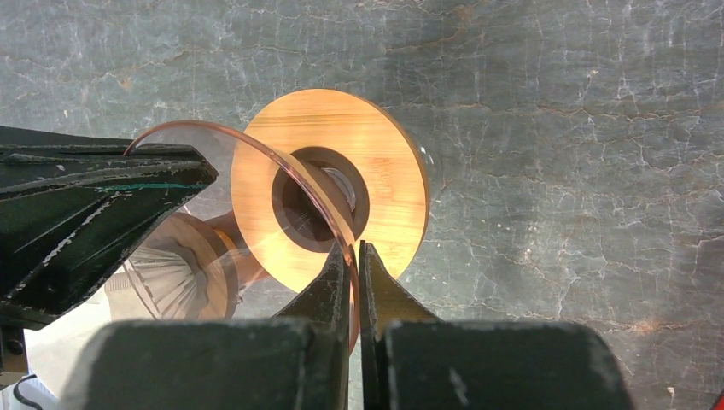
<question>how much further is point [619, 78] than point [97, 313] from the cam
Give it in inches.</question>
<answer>3.0 inches.</answer>
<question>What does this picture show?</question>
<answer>Two dark grippers are at the rim of a clear, pinkish curved piece above a round wooden-looking disc with a dark centre, on a scratched grey surface.</answer>
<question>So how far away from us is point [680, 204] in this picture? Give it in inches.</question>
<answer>10.3 inches.</answer>
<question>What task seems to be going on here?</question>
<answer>Handling a clear curved piece with two grippers</answer>
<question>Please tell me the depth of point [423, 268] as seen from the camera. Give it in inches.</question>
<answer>13.6 inches.</answer>
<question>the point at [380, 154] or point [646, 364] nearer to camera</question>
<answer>The point at [380, 154].</answer>
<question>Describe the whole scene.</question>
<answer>Seen from above, dark gripper jaws at the bottom hold the rim of a clear, pinkish curved piece, with another dark gripper at the left also at its rim. Below it is a round, light wooden-looking disc with a dark ring in the middle, resting on a worn grey surface with cracks and scratches. At the lower left, a pale, pleated-looking object is partly visible through the clear piece, next to something white.</answer>
